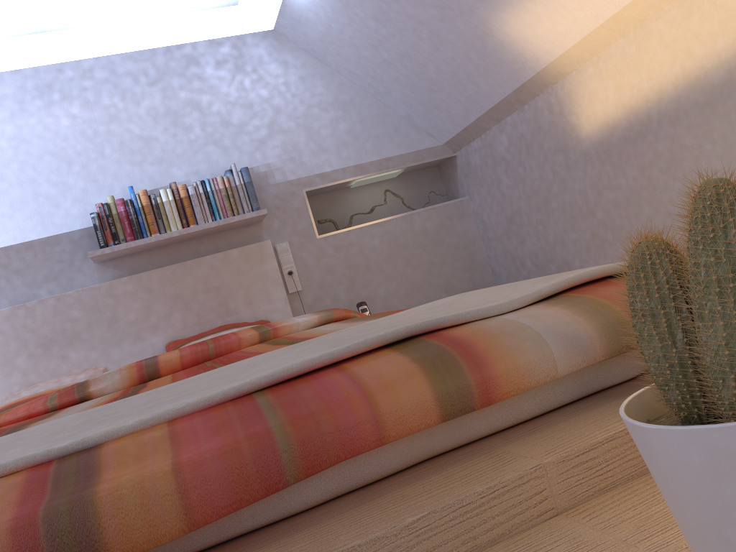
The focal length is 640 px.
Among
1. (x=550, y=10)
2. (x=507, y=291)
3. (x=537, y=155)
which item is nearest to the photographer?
(x=507, y=291)

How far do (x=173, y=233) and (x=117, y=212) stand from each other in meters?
0.30

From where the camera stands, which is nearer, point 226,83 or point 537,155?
point 537,155

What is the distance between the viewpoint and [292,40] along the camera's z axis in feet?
12.4

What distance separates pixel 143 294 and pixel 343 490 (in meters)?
2.85

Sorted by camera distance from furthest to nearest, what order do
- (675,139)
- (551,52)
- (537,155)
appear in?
(537,155) → (551,52) → (675,139)

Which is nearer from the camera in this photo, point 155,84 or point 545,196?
point 545,196

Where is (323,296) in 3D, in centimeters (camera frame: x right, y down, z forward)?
(-26, 12, 369)

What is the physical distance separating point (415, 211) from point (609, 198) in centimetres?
132

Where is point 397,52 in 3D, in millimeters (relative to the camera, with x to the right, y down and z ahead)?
(154, -1180, 3370)

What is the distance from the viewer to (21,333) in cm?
313

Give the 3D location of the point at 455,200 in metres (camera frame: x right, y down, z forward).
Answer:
(0.55, -0.48, 3.99)

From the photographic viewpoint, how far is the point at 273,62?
3.75m

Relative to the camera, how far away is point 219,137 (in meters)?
3.61

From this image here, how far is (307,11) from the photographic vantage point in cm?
344

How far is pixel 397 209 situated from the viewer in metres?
4.20

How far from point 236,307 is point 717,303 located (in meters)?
3.19

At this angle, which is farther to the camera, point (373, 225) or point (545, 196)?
point (373, 225)

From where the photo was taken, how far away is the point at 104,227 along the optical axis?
10.5 ft

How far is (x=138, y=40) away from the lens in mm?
3541

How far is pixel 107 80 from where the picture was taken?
11.4ft

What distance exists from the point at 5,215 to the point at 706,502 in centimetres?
356

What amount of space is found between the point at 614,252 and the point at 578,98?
715 mm
